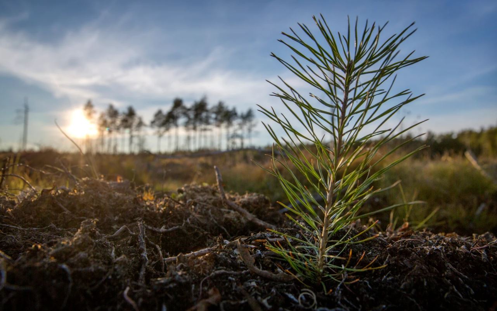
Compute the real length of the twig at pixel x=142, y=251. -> 57 millimeters
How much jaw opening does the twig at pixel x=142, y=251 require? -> 5 millimeters
